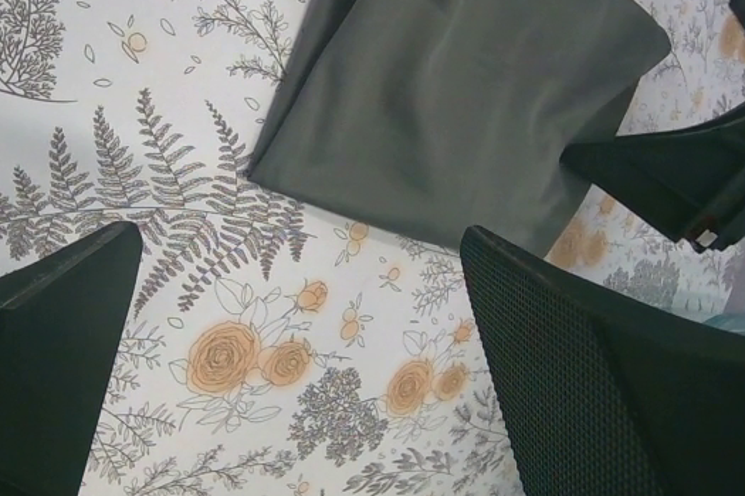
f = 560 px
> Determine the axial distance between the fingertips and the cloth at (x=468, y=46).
16.5cm
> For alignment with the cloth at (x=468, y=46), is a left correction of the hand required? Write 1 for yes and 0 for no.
0
